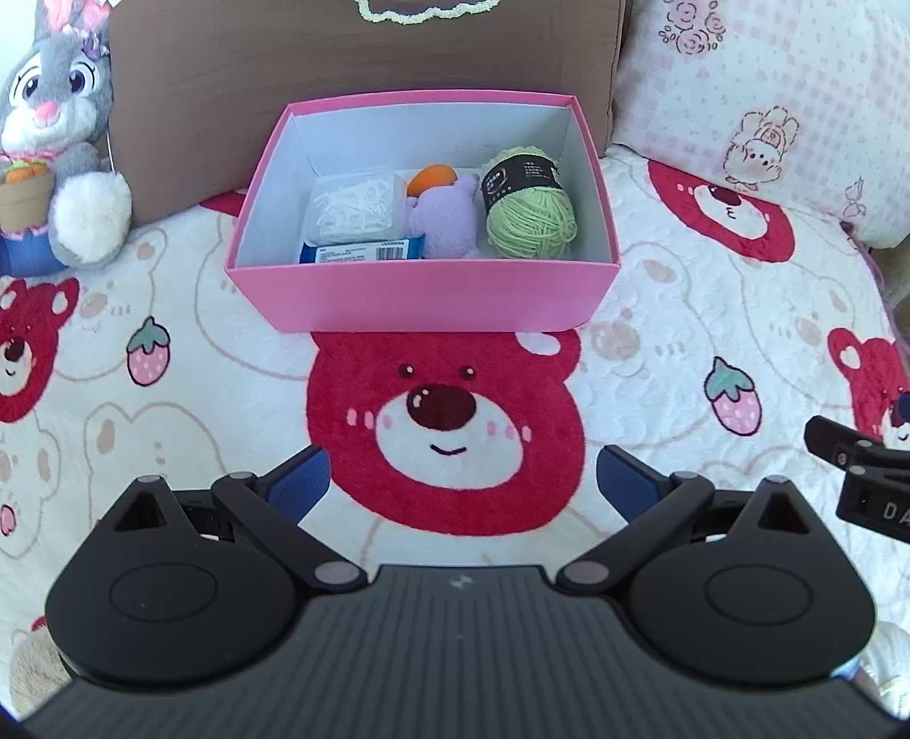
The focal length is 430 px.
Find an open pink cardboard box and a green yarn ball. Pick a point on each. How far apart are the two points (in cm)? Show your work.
Open pink cardboard box: at (421, 296), depth ≈ 30.6 cm
Green yarn ball: at (532, 219), depth ≈ 33.1 cm
Offset across the image ≈ 11.0 cm
Depth offset = 33.1 − 30.6 = 2.5 cm
Straight-line distance = √(offset across the image² + depth offset²) = √(11.0² + 2.5²) = 11.3 cm
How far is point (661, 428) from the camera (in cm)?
32.8
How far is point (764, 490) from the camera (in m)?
0.076
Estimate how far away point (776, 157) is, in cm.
38.6
